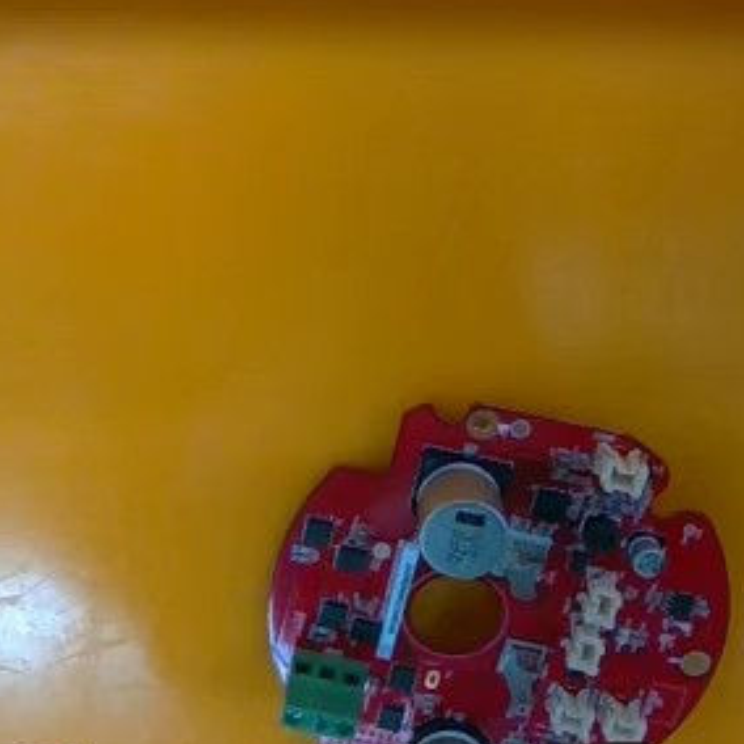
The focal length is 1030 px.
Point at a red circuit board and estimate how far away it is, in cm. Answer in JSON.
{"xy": [354, 567], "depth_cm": 20.2}
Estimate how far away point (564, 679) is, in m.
0.21
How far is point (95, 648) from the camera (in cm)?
21.2
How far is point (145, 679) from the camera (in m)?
0.22
